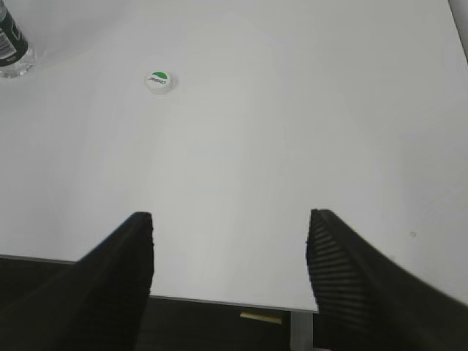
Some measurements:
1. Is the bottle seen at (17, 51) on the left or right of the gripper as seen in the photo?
left
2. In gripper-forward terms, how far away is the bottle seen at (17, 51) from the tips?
36.6 centimetres
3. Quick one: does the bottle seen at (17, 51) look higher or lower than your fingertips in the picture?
higher
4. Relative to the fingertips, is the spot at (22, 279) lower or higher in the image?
lower
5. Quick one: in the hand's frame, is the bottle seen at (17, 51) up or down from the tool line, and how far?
1.3 centimetres up
